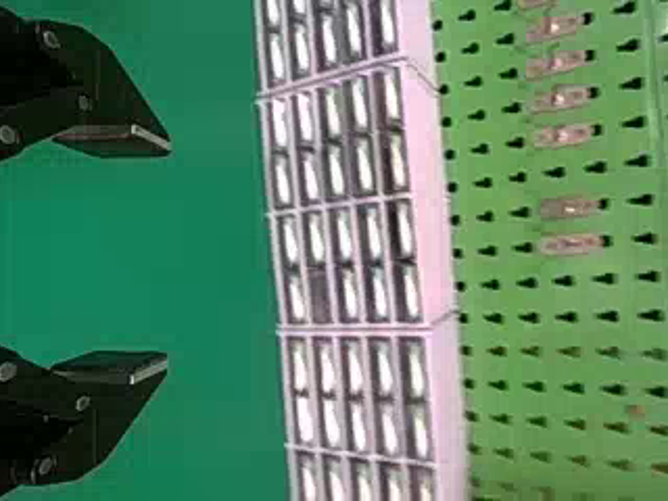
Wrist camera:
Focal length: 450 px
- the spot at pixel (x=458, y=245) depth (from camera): 68 cm.
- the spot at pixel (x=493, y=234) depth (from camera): 65 cm.
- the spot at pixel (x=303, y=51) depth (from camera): 62 cm.
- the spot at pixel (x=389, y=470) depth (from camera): 58 cm.
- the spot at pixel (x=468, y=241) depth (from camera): 67 cm.
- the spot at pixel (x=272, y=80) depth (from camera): 65 cm.
